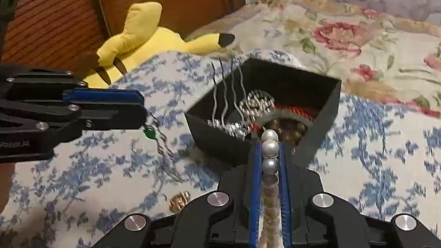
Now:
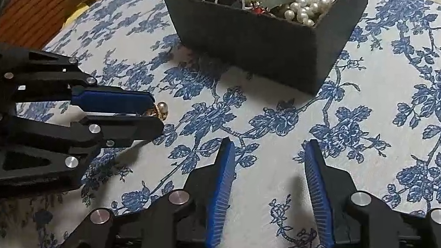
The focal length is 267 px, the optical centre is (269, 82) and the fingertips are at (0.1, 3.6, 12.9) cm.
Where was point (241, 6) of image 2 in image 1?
[241, 122]
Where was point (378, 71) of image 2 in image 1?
[337, 174]
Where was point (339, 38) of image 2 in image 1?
[312, 148]
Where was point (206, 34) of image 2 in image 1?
[217, 146]
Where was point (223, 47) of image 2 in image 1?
[228, 156]
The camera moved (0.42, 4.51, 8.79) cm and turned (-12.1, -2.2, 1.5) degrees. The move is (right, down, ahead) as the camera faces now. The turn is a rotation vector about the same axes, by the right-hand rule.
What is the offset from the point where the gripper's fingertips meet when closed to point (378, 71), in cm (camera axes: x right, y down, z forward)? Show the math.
Match in image 1: (337, 174)
Lens distortion: too large to triangulate
Depth by eye ~ 18.3 cm
Right of the camera ~ 7.9 cm
Down from the camera ~ -0.8 cm
Offset = (right, down, depth) - fingertips = (7.9, -0.8, 18.3) - (0.1, 3.6, 12.9) = (7.8, -4.4, 5.4) cm
Would closing now pinch that exact spot? no
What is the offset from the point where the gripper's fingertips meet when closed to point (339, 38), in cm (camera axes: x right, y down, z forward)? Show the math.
Match in image 1: (312, 148)
Lens distortion: too large to triangulate
Depth by eye ~ 18.0 cm
Right of the camera ~ 4.9 cm
Down from the camera ~ -3.0 cm
Offset = (right, down, depth) - fingertips = (4.9, -3.0, 18.0) - (0.1, 3.6, 12.9) = (4.8, -6.6, 5.1) cm
Would closing now pinch that exact spot? no
